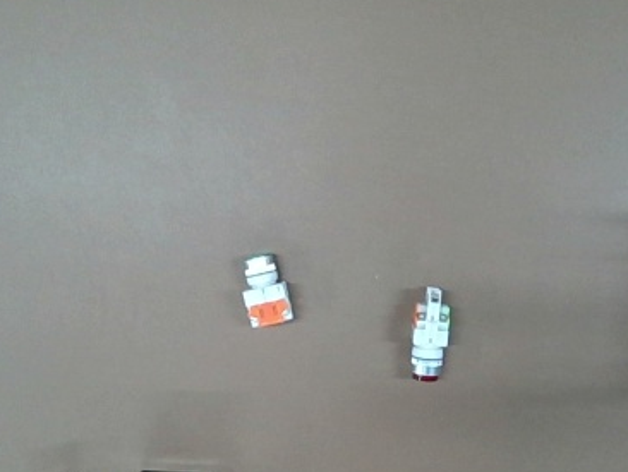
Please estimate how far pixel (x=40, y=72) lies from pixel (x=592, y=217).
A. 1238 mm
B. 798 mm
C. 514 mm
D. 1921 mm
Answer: C
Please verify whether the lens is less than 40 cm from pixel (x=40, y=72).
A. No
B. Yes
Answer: A
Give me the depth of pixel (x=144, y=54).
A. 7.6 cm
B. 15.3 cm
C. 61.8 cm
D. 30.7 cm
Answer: C
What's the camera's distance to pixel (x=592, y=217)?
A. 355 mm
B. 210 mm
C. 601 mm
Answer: C
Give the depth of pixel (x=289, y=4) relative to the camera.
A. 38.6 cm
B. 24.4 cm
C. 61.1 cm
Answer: C
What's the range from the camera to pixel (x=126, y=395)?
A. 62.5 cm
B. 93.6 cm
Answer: A
